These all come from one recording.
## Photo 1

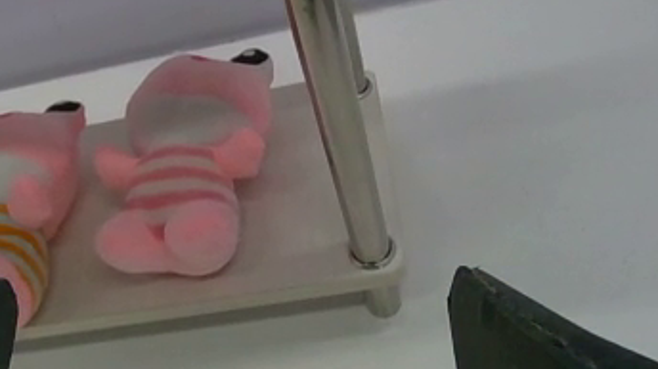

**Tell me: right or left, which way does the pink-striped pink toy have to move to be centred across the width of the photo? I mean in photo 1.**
right

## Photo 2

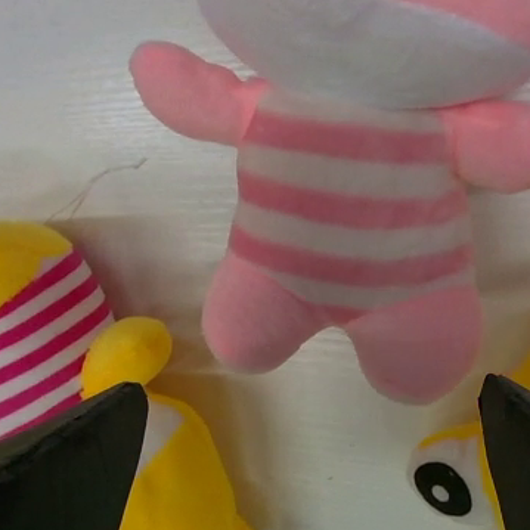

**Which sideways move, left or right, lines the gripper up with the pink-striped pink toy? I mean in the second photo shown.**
right

